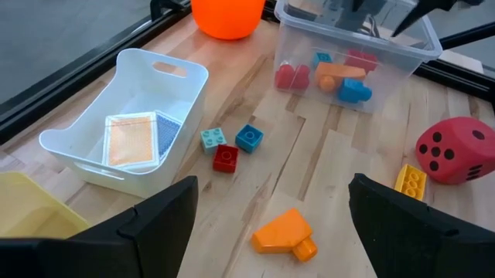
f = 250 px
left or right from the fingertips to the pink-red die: Right
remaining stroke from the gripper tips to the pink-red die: 9.5 in
